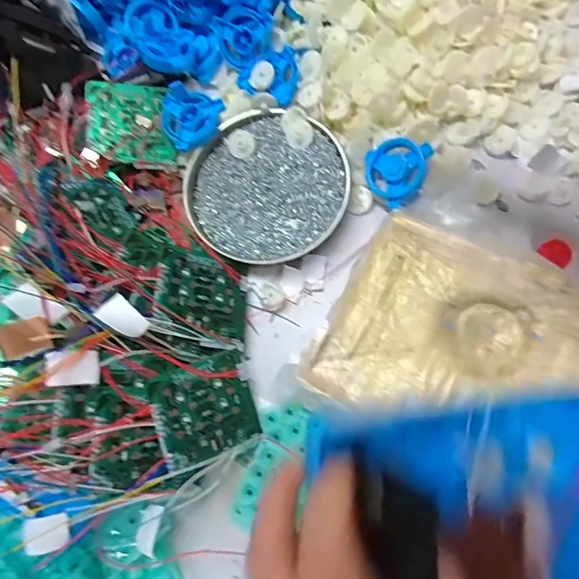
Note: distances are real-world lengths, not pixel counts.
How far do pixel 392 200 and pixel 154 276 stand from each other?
19.4 cm

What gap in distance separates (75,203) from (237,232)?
127 millimetres

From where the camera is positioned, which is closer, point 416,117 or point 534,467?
point 534,467

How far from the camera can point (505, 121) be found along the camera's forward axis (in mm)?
377

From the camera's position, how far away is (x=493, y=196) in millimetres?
361

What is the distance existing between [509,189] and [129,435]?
1.123ft

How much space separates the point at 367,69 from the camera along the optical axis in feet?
1.250

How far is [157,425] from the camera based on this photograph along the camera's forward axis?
0.302 m

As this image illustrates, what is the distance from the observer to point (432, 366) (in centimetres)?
31.3

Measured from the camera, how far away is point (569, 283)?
0.302m

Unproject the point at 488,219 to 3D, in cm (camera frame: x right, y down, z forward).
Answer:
(15.7, -5.5, 35.1)

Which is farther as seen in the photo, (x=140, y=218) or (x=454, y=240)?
(x=140, y=218)

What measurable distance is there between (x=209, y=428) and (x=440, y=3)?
0.378 metres

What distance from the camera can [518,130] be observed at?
37.3cm

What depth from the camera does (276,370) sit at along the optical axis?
35.8 centimetres

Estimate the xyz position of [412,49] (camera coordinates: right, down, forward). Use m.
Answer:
(0.102, -0.198, 0.368)

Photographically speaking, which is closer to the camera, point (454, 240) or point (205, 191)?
point (454, 240)

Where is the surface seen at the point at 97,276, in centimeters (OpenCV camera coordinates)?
(-12.8, -0.9, 29.7)

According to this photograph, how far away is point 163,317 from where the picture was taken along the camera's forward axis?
32.1cm

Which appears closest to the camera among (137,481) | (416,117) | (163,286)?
(137,481)

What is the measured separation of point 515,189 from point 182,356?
0.966 ft

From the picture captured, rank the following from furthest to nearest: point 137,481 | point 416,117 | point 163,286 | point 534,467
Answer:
1. point 416,117
2. point 163,286
3. point 137,481
4. point 534,467

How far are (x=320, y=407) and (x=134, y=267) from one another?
165 mm
